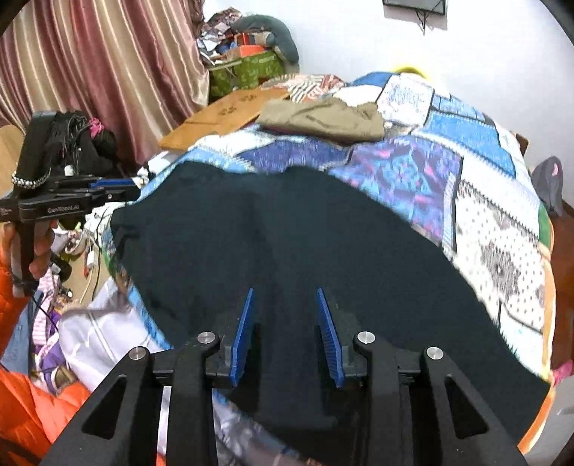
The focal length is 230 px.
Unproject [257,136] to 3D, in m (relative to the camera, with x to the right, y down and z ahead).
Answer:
(-0.072, -0.242, 0.544)

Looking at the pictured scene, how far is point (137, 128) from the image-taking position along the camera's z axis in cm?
125.9

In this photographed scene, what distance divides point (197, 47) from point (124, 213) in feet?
6.17

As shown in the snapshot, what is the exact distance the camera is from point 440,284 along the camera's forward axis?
16.1 centimetres

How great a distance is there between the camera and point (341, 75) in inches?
56.16

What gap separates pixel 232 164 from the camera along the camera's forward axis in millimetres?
421

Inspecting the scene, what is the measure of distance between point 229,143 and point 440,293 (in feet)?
1.63

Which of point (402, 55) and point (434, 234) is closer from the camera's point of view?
point (434, 234)

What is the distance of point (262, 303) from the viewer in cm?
15.9

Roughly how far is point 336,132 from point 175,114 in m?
1.55

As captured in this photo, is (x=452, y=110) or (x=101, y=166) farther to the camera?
(x=101, y=166)

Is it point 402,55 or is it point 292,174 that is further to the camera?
point 402,55

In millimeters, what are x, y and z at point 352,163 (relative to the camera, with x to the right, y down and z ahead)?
(103, -109, 346)

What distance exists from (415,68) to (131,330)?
5.908 feet

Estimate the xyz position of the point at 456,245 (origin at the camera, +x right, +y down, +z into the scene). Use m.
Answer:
(0.203, 0.013, 0.225)

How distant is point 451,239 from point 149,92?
1850 millimetres

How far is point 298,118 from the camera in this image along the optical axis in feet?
1.65

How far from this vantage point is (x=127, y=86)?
1068 mm

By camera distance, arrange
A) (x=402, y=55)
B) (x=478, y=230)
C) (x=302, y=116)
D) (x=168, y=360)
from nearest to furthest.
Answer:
(x=168, y=360), (x=478, y=230), (x=302, y=116), (x=402, y=55)

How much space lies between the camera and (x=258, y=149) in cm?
47.0

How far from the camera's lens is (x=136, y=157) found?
52.61 inches

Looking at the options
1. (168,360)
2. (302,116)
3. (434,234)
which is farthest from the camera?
(302,116)

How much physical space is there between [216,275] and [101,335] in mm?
181
